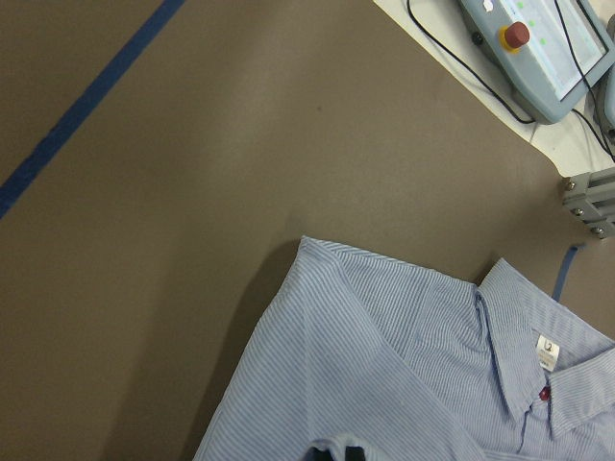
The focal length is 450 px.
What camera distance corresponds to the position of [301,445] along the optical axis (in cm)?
26.9

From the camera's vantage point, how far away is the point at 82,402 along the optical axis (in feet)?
0.771

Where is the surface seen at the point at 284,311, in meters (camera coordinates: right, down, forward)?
(-0.014, 0.050, 0.281)

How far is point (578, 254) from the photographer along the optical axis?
0.434 m

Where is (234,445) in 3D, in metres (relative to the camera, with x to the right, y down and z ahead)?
(-0.042, 0.121, 0.256)

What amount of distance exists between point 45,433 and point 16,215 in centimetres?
11.4

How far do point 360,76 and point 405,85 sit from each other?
0.044 meters

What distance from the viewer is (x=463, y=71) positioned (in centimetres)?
55.7

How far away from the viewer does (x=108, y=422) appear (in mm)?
239

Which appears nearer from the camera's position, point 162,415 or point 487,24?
point 162,415

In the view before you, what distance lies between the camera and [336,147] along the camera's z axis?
0.332 metres

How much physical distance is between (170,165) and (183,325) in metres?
0.098

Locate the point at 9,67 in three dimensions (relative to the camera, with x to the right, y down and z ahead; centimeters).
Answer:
(-16.6, -9.2, 24.6)

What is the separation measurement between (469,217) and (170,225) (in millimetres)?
246

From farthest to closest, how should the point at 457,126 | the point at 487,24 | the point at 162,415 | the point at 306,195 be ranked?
the point at 487,24
the point at 457,126
the point at 306,195
the point at 162,415

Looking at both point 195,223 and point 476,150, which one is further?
point 476,150

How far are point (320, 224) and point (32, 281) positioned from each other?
177mm

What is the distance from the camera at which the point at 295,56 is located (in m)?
0.329

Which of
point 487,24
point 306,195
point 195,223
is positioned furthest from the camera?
point 487,24

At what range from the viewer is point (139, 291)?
257 mm

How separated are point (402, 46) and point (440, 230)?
0.521ft

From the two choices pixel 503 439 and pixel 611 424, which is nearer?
pixel 503 439

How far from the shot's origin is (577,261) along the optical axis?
1.414 ft
